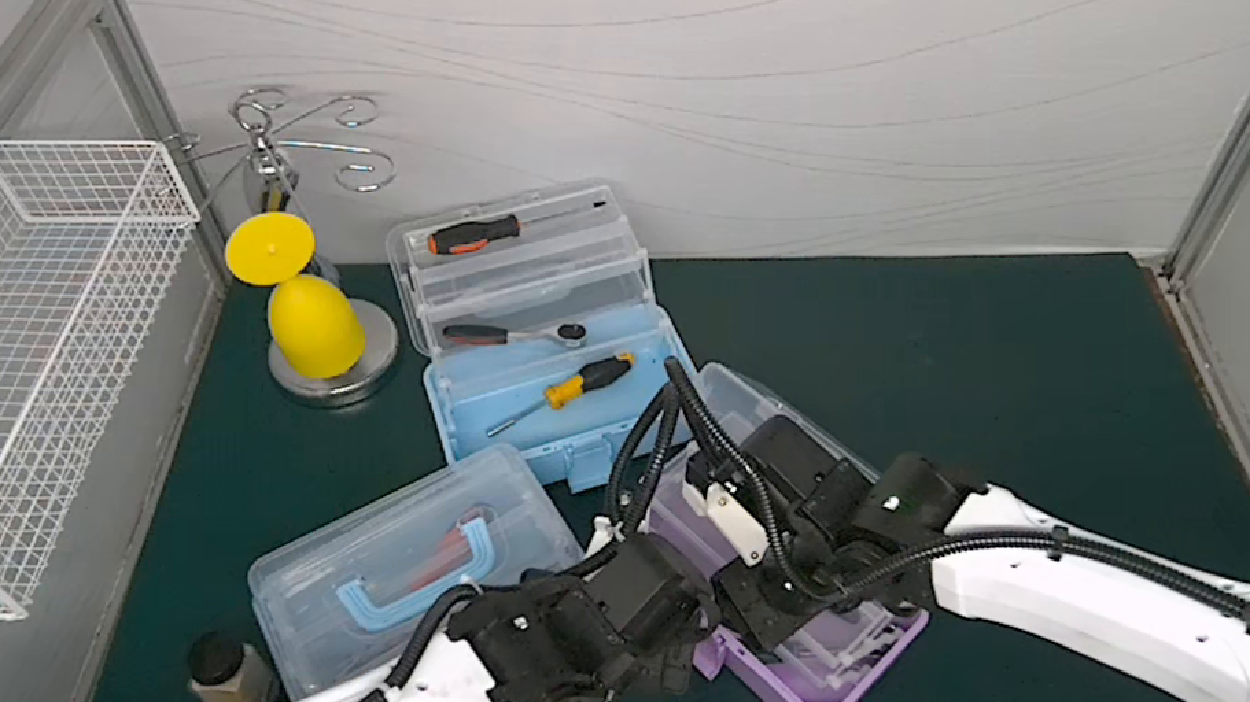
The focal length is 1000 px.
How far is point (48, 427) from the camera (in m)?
0.630
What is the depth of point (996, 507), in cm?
56.9
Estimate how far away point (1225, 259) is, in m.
1.224
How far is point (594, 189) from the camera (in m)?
1.127
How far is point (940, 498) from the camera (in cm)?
58.5
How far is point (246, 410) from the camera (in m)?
1.100
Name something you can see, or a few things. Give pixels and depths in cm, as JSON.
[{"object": "yellow cone on metal stand", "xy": [324, 343], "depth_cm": 96.4}, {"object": "orange black screwdriver in lid", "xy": [453, 240], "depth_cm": 104.1}, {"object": "yellow handled screwdriver", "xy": [592, 376], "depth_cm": 109.0}, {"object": "wire hook rack", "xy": [273, 147], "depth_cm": 91.8}]
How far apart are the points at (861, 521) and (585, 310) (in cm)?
57.4
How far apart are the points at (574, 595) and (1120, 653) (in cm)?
31.0
